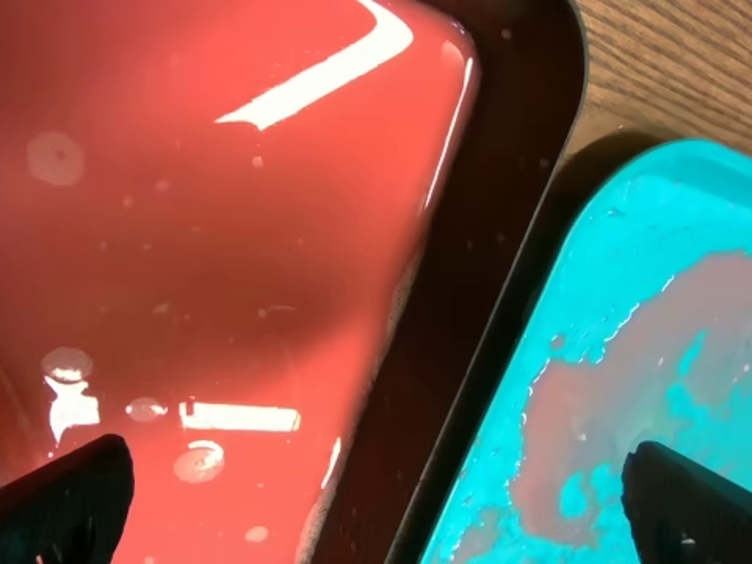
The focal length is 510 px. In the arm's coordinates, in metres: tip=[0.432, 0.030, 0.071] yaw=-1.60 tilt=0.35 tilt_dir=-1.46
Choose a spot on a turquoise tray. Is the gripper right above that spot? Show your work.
Turquoise tray: at (691, 361)
Going straight down, the gripper lands at: (296, 302)
Gap right in the image ≈ 0.190 m
Gap up in the image ≈ -0.060 m
Image right, in the arm's axes = (cos(yaw), sin(yaw)) = (cos(-1.60), sin(-1.60)) = (-0.029, -1.000)
Image up, in the arm's axes = (-sin(yaw), cos(yaw)) = (1.000, -0.029)
Move = gap right × image right + gap up × image up = 0.190 × (-0.029, -1.000) + (-0.060) × (1.000, -0.029) = (-0.066, -0.188) m
Target = tip + move = (0.432, 0.030) + (-0.066, -0.188) = (0.366, -0.158) m
Length of the move = √((-0.066)² + (-0.188)²) = 0.199 m
Lined up (within 0.02 m)? 0.199 ≥ 0.02, so no
